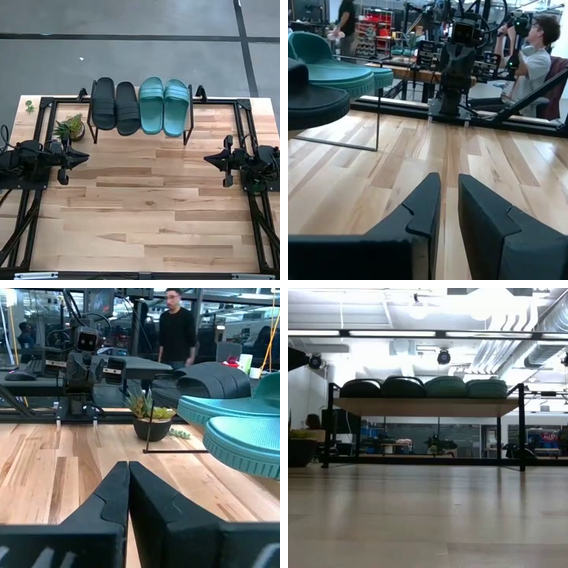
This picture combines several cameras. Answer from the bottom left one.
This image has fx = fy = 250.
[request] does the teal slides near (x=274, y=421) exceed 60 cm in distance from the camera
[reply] No.
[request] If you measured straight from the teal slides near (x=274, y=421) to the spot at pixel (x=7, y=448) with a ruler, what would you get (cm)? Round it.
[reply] Approx. 51 cm.
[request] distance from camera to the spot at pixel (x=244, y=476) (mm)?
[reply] Approx. 528 mm.
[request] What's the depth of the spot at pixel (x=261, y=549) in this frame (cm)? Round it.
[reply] Approx. 4 cm.
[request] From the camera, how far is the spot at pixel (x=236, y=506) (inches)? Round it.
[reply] Approx. 17 in.
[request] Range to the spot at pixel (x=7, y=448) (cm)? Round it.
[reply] Approx. 53 cm.
